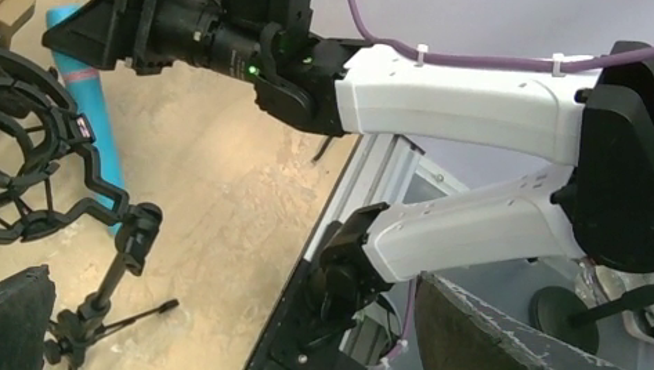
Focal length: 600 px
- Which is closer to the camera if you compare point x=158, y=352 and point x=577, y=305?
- Point x=158, y=352.
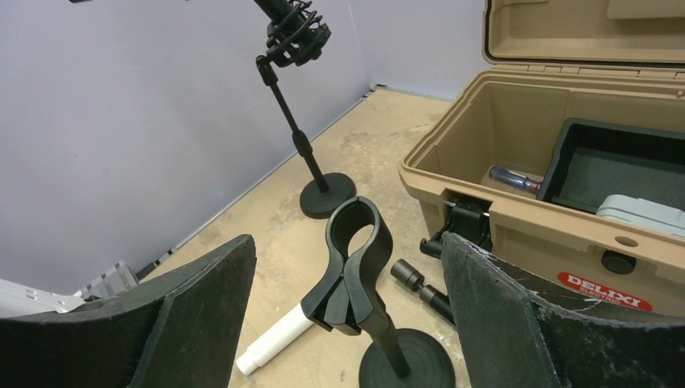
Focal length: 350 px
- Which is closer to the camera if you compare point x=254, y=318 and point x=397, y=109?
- Point x=254, y=318.
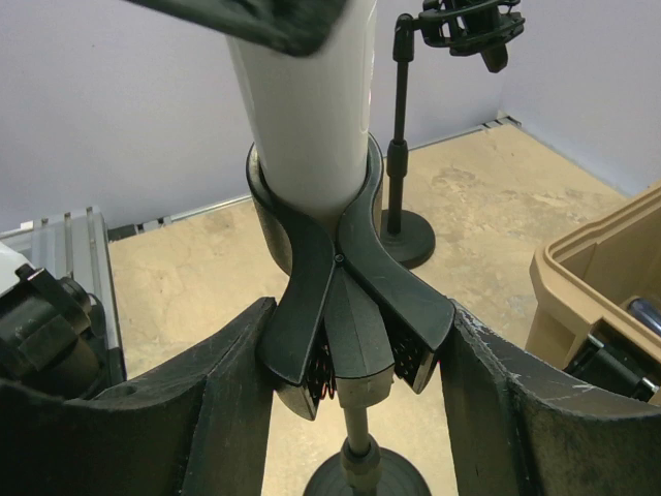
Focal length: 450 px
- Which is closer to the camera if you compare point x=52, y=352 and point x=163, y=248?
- Point x=52, y=352.
